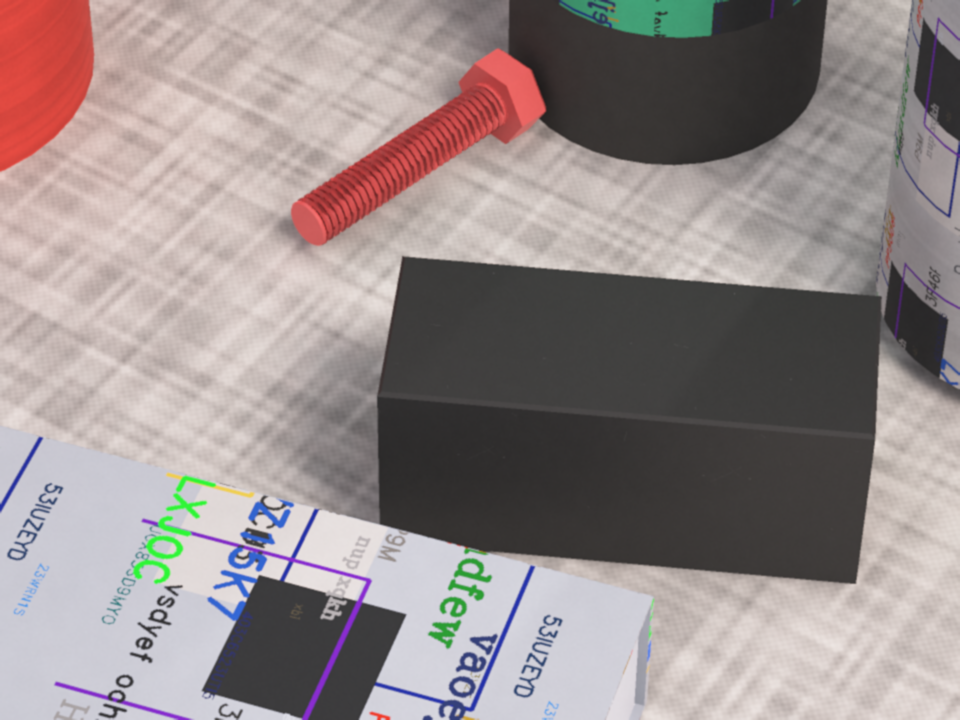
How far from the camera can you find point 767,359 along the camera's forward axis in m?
0.72

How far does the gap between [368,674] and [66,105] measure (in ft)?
0.69

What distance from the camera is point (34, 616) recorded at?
2.251ft

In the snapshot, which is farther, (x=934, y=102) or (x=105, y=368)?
(x=105, y=368)

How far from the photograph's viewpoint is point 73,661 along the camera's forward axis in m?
0.68

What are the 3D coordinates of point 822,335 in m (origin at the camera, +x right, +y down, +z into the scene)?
(0.071, -0.005, 0.724)

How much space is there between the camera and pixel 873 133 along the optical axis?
0.83 m

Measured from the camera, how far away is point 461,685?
675mm

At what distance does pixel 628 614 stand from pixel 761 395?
0.185 ft

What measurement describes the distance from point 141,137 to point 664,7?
131 mm

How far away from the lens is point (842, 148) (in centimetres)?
83.1

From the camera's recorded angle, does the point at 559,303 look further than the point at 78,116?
No

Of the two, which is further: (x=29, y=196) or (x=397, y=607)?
(x=29, y=196)

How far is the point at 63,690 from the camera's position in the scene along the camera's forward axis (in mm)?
674

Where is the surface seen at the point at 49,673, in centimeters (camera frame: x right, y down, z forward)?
(-8.3, 6.1, 67.7)

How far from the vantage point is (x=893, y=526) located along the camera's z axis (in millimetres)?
750

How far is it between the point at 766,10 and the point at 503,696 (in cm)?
20.1
